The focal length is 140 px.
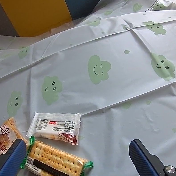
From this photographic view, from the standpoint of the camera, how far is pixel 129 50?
10.39 inches

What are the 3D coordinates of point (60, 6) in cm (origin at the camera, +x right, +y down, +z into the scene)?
(-16.0, -50.1, 72.4)

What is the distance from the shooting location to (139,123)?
185 mm

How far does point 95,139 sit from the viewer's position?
188 millimetres

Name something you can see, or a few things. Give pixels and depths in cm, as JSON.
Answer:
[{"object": "bread packet", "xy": [4, 137], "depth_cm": 19.5}, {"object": "white packet", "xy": [56, 126], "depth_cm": 20.1}, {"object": "cracker pack", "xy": [56, 165], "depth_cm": 16.0}]

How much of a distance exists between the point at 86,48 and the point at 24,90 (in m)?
0.17

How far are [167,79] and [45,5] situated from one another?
79.6cm

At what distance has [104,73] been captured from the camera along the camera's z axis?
24.9 centimetres

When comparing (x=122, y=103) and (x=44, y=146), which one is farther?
(x=122, y=103)

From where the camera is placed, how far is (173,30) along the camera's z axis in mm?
268

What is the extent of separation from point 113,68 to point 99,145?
0.14 m

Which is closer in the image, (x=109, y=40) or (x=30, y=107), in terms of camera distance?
(x=30, y=107)

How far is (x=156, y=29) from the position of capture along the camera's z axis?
28.2cm

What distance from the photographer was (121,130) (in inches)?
7.36

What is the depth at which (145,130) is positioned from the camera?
0.18 metres

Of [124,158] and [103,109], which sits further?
[103,109]

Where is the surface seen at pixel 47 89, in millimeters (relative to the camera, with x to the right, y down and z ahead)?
(-79, 3, 262)

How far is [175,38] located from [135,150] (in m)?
0.28
